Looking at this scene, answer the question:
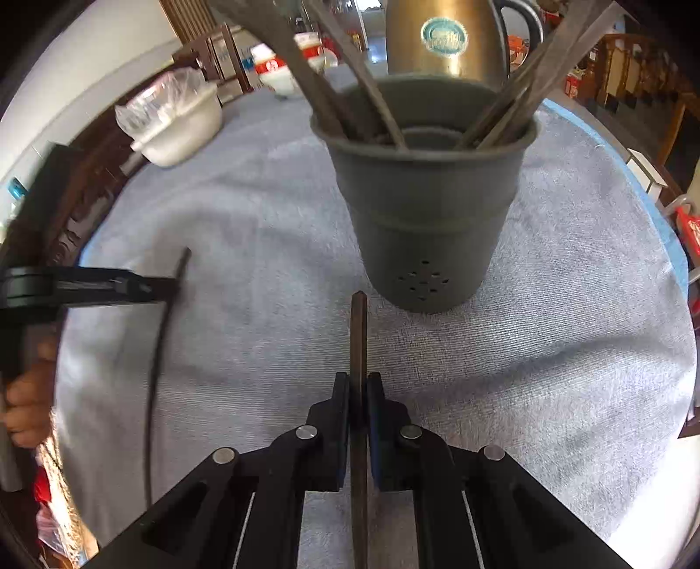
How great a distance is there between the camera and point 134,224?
0.270m

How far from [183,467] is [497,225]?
0.681 ft

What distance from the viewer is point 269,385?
137 millimetres

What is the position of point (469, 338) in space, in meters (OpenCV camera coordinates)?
(0.058, 0.015, 0.127)

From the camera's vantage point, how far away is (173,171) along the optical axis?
1.021 ft

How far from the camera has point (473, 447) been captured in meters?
0.103

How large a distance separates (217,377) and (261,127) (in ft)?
1.092

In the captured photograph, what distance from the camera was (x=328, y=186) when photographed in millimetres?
197

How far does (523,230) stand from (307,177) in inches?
6.91

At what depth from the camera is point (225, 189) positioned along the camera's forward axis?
23.3cm

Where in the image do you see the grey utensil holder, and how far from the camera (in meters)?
(428, 211), 0.070 meters

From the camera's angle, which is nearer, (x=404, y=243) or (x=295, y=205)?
(x=404, y=243)

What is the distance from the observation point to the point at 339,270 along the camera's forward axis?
0.160m

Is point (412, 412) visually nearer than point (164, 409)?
Yes

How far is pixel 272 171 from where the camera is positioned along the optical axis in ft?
0.740

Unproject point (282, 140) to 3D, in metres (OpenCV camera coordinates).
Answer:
(-0.081, -0.191, 0.255)

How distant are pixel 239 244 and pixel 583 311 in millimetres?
241

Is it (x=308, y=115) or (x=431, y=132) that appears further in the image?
(x=308, y=115)
